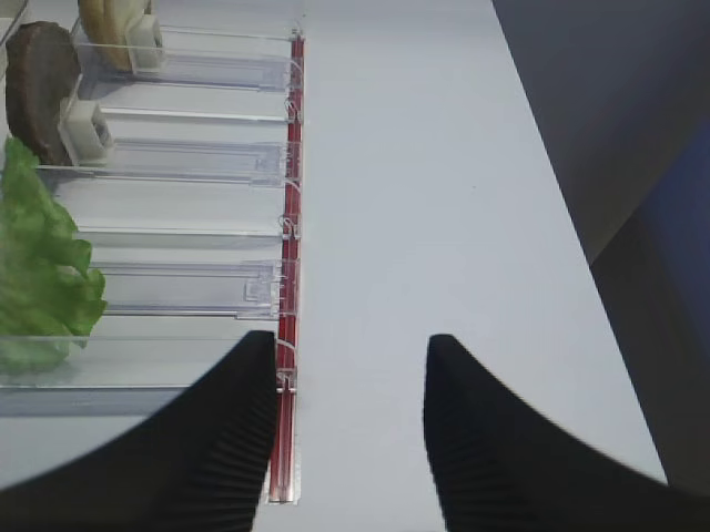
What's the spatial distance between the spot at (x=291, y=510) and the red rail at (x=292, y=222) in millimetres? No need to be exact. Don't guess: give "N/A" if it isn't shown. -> around 179mm
